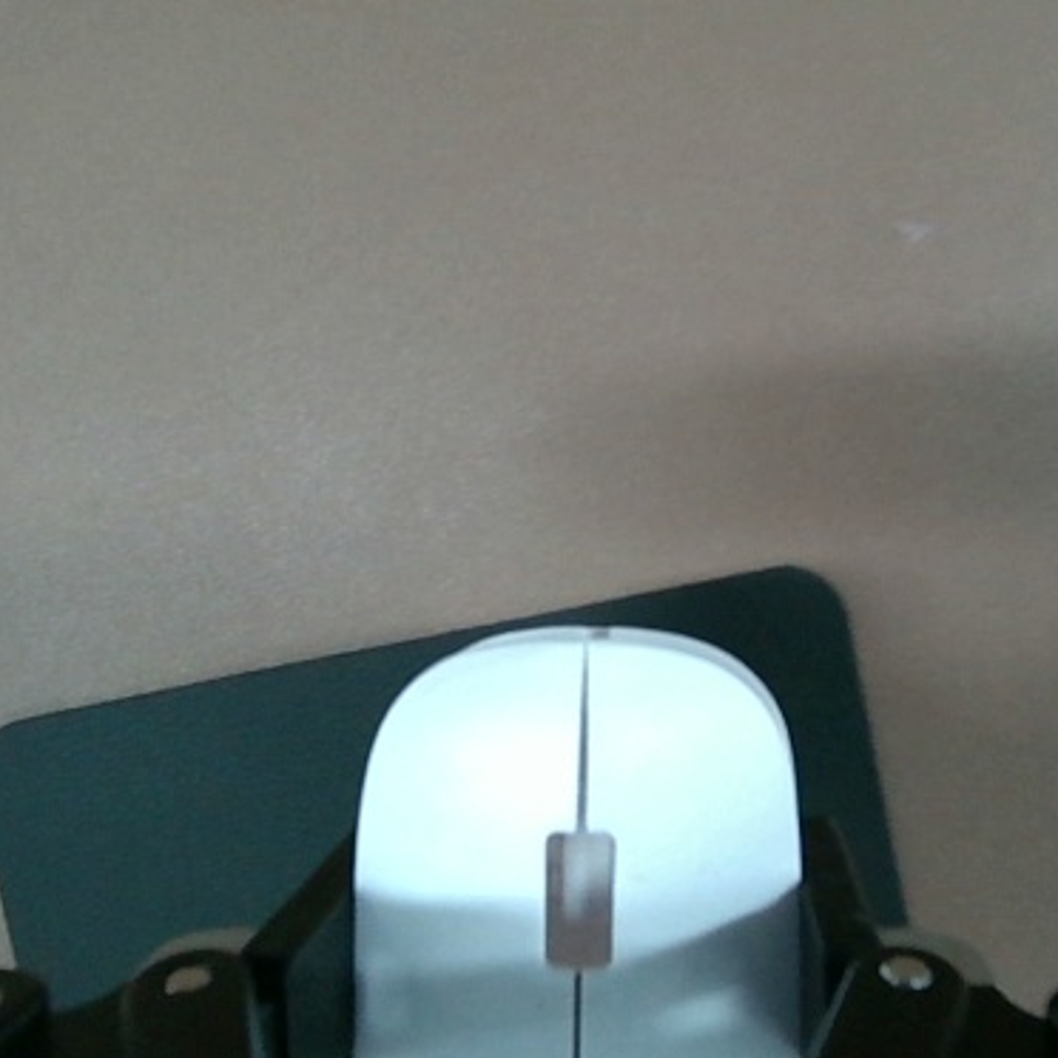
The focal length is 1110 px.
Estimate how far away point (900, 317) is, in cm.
19.4
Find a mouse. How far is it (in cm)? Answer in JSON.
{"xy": [578, 843], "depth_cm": 13.1}
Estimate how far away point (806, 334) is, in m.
0.19
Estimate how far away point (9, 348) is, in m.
0.20
